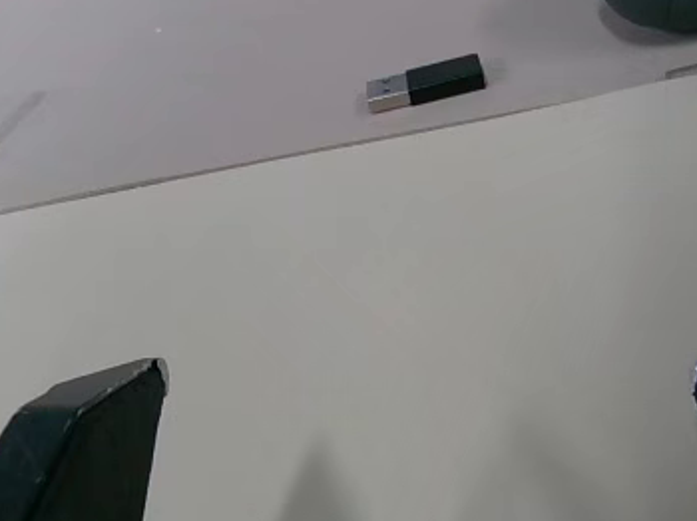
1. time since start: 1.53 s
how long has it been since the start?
it's been 1.53 seconds since the start.
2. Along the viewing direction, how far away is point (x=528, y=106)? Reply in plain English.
About 226 mm.
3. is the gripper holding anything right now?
no, it doesn't look like it's holding anything.
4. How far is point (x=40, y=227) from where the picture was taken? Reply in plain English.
Roughly 247 mm from the viewpoint.
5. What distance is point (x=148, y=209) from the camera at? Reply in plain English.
Estimated at 236 mm.
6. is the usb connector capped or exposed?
the metal connector is exposed, with no cap on it.
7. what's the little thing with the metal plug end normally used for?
plugging into a usb port
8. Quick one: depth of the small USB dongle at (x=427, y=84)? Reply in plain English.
Depth: 237 mm.
